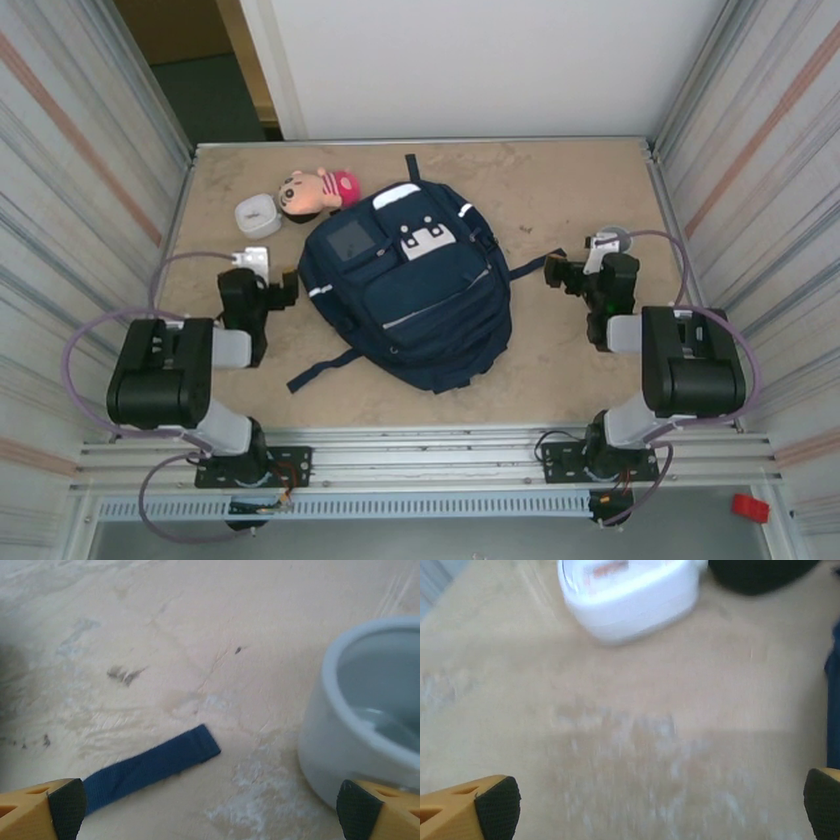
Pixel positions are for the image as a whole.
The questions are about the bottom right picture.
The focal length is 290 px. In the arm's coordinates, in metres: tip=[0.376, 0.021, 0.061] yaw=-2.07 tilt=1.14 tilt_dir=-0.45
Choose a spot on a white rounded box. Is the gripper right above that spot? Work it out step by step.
White rounded box: at (626, 573)
Spot straight below the gripper: (674, 826)
Offset right in the image ≈ -0.024 m
Offset up in the image ≈ 0.142 m
Image right, in the arm's axes = (cos(yaw), sin(yaw)) = (cos(-2.07), sin(-2.07)) = (-0.479, -0.878)
Image up, in the arm's axes = (-sin(yaw), cos(yaw)) = (0.878, -0.479)
Move = offset right * image right + offset up * image up = -0.024 * (-0.479, -0.878) + 0.142 * (0.878, -0.479) = (0.136, -0.047) m
Target = tip + move = (0.376, 0.021) + (0.136, -0.047) = (0.512, -0.026) m
Distance to move = sqrt(0.136^2 + (-0.047)^2) = 0.144 m
Lined up (within 0.02 m)? 0.144 >= 0.02, so no
